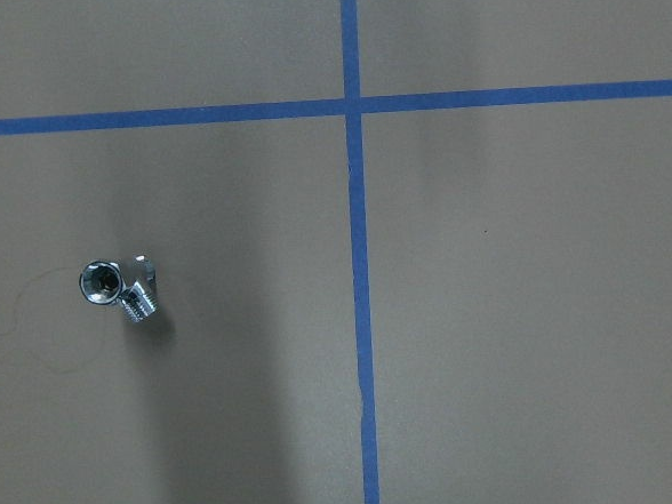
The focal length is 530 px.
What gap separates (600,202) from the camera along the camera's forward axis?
0.341 metres

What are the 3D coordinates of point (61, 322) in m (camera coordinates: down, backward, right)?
(0.047, -0.349, -0.183)

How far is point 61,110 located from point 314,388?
0.244 metres

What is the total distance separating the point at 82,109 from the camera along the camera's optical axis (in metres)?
0.338

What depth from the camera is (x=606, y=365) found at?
349mm

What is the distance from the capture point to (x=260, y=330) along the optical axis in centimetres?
34.8

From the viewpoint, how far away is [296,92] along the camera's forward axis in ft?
1.105

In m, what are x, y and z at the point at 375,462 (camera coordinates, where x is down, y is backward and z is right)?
(0.142, -0.355, 0.027)

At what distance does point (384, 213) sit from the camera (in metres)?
0.342

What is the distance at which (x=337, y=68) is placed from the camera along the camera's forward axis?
1.100ft

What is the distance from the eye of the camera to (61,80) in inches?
13.27

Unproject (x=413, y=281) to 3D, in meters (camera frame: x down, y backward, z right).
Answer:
(0.020, -0.345, 0.051)

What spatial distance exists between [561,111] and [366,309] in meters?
0.178

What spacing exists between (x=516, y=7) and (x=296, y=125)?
0.156 metres

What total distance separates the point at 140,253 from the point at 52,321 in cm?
7.6

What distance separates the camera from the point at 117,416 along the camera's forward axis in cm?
35.3

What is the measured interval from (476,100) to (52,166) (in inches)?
10.87

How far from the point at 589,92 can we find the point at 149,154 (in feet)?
0.930
